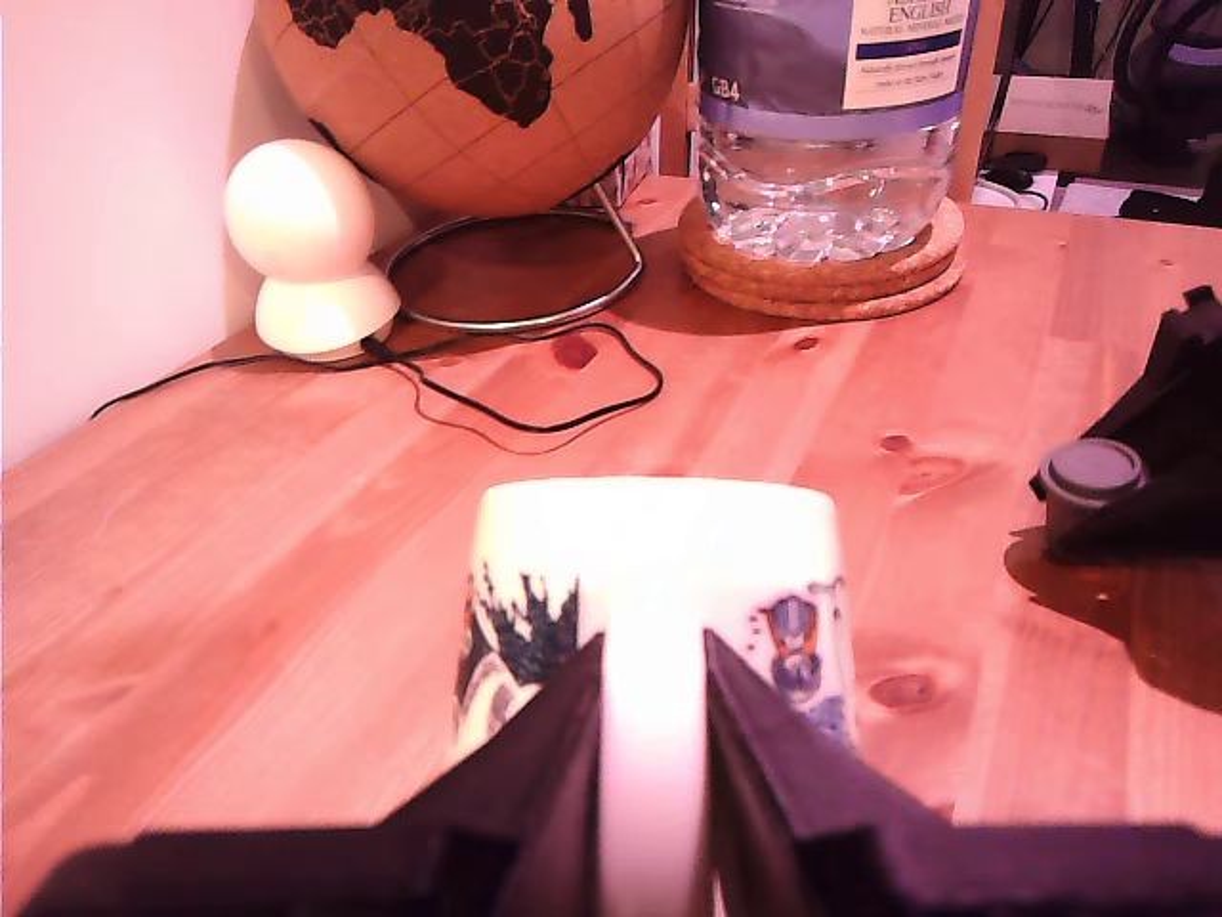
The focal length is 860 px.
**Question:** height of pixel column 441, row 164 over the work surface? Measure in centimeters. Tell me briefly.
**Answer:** Pixel column 441, row 164 is 10.6cm above the work surface.

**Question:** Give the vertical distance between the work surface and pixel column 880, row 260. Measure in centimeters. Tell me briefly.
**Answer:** Measured up from the work surface, pixel column 880, row 260 is at 3.1cm.

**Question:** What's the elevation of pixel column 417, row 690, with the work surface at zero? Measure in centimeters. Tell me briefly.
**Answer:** Pixel column 417, row 690 is 0.0cm above the work surface.

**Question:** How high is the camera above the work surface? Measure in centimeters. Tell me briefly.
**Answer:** The lens's height over the work surface is 25.2cm.

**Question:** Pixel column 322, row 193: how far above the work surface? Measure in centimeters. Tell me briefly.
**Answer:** Relative to the work surface, the height of pixel column 322, row 193 is 9.9cm.

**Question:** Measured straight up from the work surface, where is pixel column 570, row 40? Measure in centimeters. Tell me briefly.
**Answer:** Relative to the work surface, the height of pixel column 570, row 40 is 16.5cm.

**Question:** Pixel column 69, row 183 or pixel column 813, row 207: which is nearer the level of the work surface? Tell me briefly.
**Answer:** Of pixel column 69, row 183 and pixel column 813, row 207, pixel column 813, row 207 is lower.

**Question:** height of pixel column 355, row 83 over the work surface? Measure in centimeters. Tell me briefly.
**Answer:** Pixel column 355, row 83 is 15.2cm above the work surface.

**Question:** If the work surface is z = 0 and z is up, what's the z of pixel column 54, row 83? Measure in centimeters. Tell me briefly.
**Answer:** Pixel column 54, row 83 is 16.5cm above the work surface.

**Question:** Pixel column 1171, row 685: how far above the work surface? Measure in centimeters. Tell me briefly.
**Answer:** Pixel column 1171, row 685 is 0.0cm above the work surface.

